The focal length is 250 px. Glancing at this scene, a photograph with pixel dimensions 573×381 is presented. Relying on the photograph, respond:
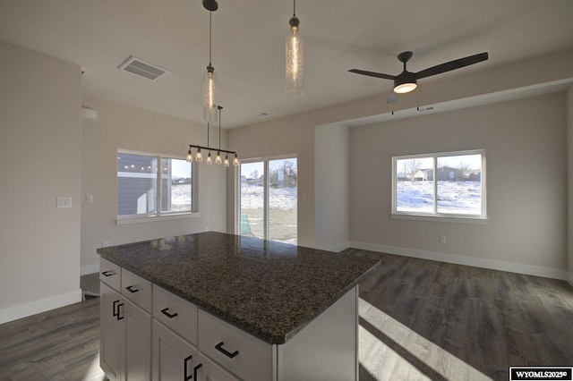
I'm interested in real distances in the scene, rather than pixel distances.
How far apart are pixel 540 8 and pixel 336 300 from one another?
117 inches

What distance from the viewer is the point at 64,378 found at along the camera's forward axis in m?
1.77

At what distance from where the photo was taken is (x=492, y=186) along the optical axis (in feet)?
13.6

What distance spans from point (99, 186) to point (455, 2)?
16.6 ft

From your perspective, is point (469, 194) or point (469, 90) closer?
point (469, 90)

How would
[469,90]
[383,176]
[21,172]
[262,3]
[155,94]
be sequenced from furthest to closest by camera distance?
[383,176] → [155,94] → [469,90] → [21,172] → [262,3]

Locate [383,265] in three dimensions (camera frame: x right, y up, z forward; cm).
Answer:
(172, -132, 435)

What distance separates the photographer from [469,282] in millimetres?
3527

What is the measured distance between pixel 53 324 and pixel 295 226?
369 centimetres

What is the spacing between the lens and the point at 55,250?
2.80 meters

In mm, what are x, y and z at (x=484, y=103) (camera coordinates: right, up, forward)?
(3304, 1454, 4102)

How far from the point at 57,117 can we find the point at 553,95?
6.65 meters

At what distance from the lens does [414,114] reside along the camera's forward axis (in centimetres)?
464

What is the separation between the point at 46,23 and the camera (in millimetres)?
2217

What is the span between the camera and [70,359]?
197 centimetres

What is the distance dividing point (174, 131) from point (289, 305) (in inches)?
196

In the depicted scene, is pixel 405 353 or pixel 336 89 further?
pixel 336 89

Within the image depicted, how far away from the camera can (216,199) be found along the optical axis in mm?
5926

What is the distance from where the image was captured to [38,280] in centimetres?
269

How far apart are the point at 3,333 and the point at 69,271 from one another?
71 cm

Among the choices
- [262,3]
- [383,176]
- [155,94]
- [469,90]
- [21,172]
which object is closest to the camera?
[262,3]

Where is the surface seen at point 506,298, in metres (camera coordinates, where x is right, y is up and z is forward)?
(2.69, -1.32, 3.01)

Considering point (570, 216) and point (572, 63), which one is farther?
point (570, 216)
